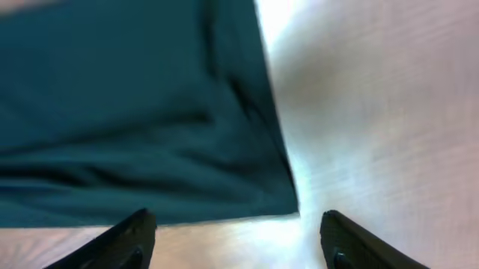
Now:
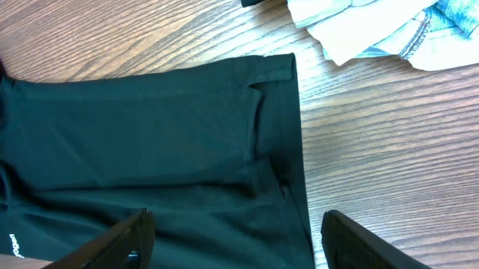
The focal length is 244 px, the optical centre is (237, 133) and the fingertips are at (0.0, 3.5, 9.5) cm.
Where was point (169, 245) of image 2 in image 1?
[138, 192]
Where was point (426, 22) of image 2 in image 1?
out of view
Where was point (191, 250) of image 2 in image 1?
[163, 194]
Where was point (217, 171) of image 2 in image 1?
[172, 103]
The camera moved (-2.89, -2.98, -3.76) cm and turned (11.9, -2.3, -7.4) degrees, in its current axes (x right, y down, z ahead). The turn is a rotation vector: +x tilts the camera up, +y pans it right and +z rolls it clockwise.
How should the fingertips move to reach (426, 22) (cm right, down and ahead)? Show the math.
Same point in image 1: out of view, so can't triangulate
Depth by eye ≈ 17.5 cm
Right of the camera ≈ 13.7 cm
Down from the camera ≈ -8.1 cm
Offset = (right, down, depth) - fingertips = (13.7, -8.1, 17.5) - (0.0, 3.5, 9.5) = (13.7, -11.6, 8.0) cm
Between the fingers? no
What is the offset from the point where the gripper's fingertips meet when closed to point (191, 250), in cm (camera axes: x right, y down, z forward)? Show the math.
Same point in image 1: (163, 194)
Lens distortion: small
With the camera's turn undone = (163, 194) rotated by (-11.9, 2.3, 7.4) degrees = (158, 240)
Disparity in x = 158 - 191 = -33 px
Pixels from centre = 158 - 237 = -79 px
Depth = (focal length · move right - pixels from centre · move ahead) / disparity = (244 · (-2.89) - (-79) · (-3.76)) / (-33) = (-705.16 - 297.04) / (-33) = -1002.2 / (-33) = 30.4 cm
Right of the camera ≈ -5.7 cm
Down from the camera ≈ 14.7 cm
Offset = (right, down, depth) - fingertips = (-5.7, 14.7, 30.4) - (0.0, 3.5, 9.5) = (-5.7, 11.2, 20.9) cm
Between the fingers? no
